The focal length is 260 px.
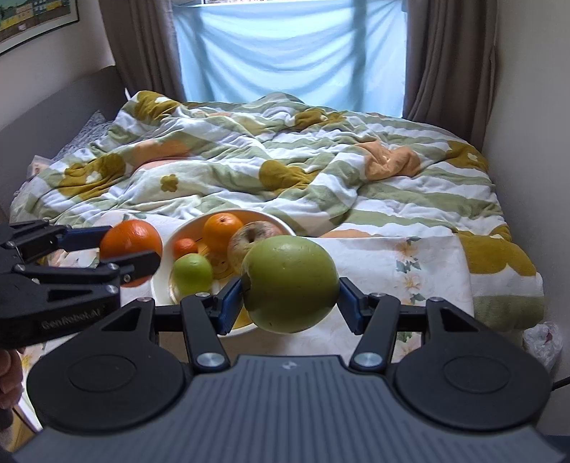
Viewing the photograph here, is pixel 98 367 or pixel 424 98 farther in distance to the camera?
pixel 424 98

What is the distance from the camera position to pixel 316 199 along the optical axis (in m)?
0.623

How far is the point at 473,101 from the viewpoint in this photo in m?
0.941

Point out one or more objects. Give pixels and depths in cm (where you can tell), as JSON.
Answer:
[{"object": "big green apple", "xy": [291, 283], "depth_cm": 11.3}, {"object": "brownish apple", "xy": [249, 239]}, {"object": "tiny mandarin", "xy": [186, 248], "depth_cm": 34.1}, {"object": "floral cloth", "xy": [392, 264], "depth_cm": 34.2}, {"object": "white plastic bag", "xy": [543, 343]}, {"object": "rumpled striped duvet", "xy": [285, 167], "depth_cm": 76.0}]

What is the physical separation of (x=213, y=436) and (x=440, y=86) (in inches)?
54.41

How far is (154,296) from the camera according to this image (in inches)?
11.42

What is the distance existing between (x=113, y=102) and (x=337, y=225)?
1559 mm

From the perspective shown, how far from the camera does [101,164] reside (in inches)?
34.92

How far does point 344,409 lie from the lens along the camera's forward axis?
4.3 centimetres

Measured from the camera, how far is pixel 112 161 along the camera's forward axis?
2.916 ft

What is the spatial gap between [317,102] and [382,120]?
457mm

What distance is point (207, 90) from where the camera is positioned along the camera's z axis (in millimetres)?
1462

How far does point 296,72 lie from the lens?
128.0 centimetres

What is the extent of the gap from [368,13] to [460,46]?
0.480m

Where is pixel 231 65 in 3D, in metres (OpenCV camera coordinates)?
(-0.317, -0.959, 1.324)

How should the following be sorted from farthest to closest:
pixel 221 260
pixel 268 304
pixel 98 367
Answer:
pixel 221 260
pixel 268 304
pixel 98 367

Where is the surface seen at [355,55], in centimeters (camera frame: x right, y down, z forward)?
(36.7, -90.7, 113.9)

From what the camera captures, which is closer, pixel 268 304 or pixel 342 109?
pixel 268 304
